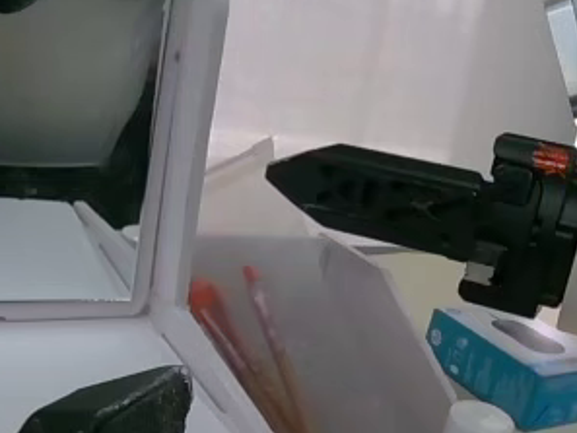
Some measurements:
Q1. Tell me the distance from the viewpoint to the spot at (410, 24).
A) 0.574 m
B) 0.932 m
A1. B)

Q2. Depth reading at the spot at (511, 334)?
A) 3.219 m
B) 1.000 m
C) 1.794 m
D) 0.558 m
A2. D)

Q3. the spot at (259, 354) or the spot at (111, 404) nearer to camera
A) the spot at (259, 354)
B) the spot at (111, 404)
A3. B)

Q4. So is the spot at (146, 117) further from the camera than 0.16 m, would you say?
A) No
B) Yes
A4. B)

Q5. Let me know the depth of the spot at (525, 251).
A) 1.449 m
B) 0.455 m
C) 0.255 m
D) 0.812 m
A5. C)

